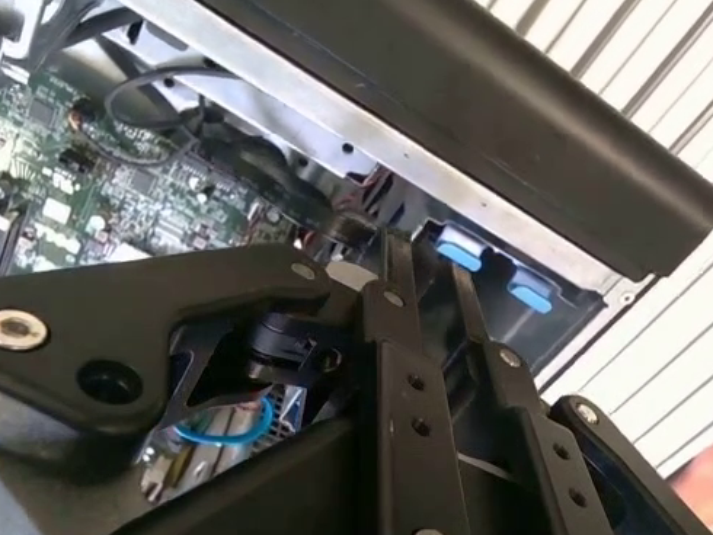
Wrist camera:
**Question:** Is the surface at (x=329, y=470) in excess of 3 centimetres from the lens?
**Answer:** Yes.

**Question:** Is the surface at (x=200, y=150) in excess of 79 centimetres from the lens?
**Answer:** No.

**Question:** Is the surface at (x=622, y=58) in excess of 64 centimetres from the lens?
**Answer:** No.

**Question:** Is the surface at (x=560, y=465) in excess of 10 centimetres from the lens?
**Answer:** No.

**Question:** Is the surface at (x=323, y=48) in excess of 20 centimetres from the lens?
**Answer:** No.

**Question:** Is the surface at (x=67, y=509) in excess of 10 centimetres from the lens?
**Answer:** No.

**Question:** What's the camera depth reading for the surface at (x=690, y=525)? [centimetres] Reply in plain English.
**Answer:** About 8.9 centimetres from the camera.

